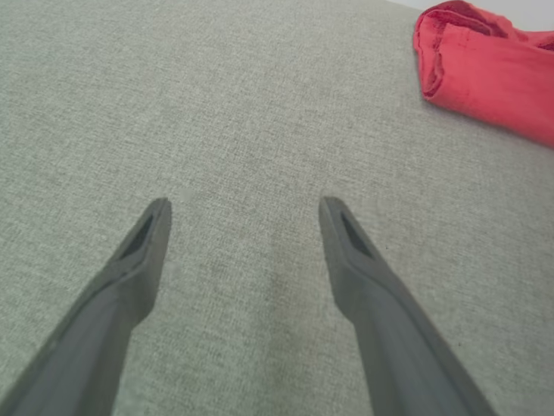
| the spot at (244, 32) distance from viewpoint | 0.255 metres. |
| direct distance the spot at (34, 216)–the spot at (211, 383) | 0.102 metres. |
| the spot at (211, 383) depth | 0.127 metres. |
| distance from the spot at (16, 85) to the spot at (309, 294) | 0.190 metres. |
| the spot at (83, 370) depth | 0.062 metres. |
| the spot at (485, 329) distance from viewpoint | 0.156 metres. |
